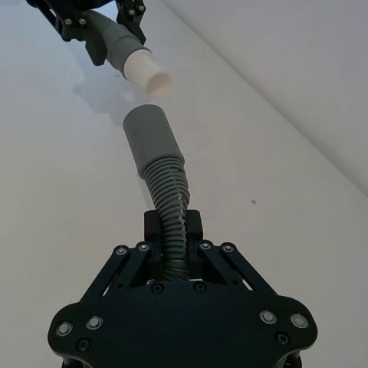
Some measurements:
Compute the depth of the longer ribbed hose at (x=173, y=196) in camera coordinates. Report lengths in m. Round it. about 0.17 metres
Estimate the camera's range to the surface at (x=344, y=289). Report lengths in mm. about 298 millimetres
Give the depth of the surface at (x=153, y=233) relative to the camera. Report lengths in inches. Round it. about 6 inches
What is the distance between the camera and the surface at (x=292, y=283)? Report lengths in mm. about 292 millimetres
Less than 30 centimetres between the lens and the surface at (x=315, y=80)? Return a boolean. false
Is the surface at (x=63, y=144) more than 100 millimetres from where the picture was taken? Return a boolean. true
